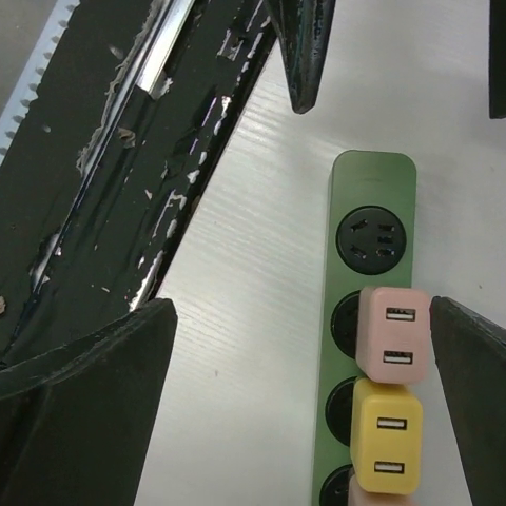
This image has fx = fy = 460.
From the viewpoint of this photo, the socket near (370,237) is 9.4 in away.
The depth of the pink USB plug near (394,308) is 7.6 in.
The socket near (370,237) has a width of 1.5 in.
